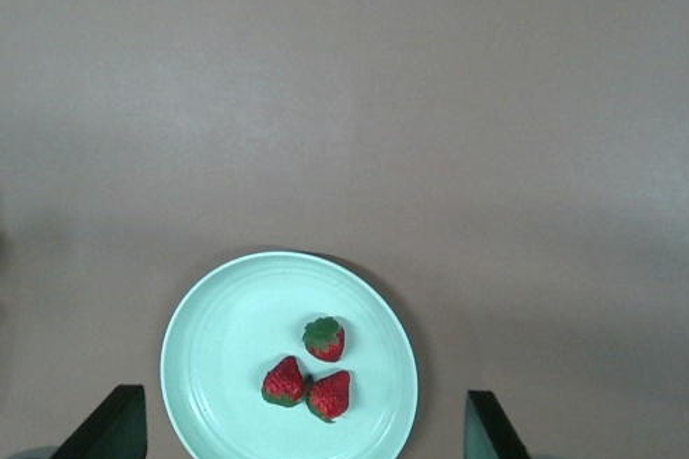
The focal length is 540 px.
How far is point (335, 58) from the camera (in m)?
0.406
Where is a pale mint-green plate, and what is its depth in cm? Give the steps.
Position in the image: (241, 321)
Opposite edges: (161, 379), (416, 379)
Size in the image = 416 − 161 = 255 px
Physical size ≈ 19.7 cm
Distance from the camera = focal length × physical size / size in the image = 540 × 19.7 / 255 = 41.7 cm
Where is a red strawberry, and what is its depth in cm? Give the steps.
Position in the image: (325, 335)
Opposite edges: (323, 318), (323, 360)
Size in the image = 360 − 318 = 42 px
Physical size ≈ 3.1 cm
Distance from the camera = focal length × physical size / size in the image = 540 × 3.1 / 42 = 39.9 cm
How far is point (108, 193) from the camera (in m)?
0.442
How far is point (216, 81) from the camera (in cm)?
42.1
